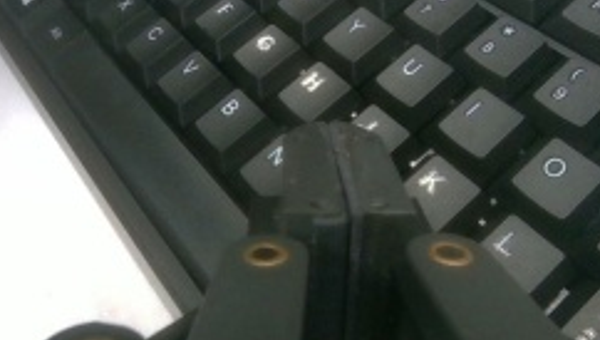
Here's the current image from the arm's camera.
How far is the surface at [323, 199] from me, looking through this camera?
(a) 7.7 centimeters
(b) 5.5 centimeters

a

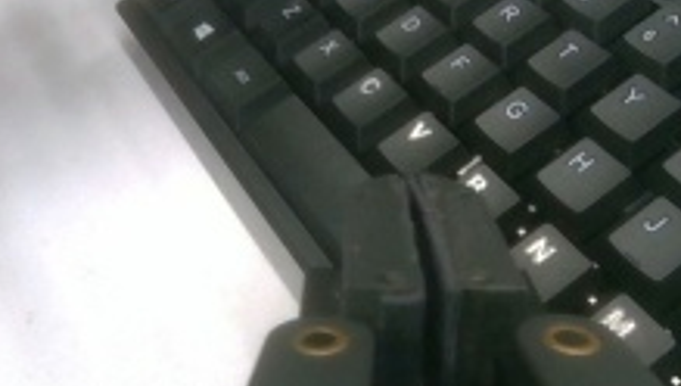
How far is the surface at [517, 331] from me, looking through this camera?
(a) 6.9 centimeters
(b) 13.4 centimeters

a

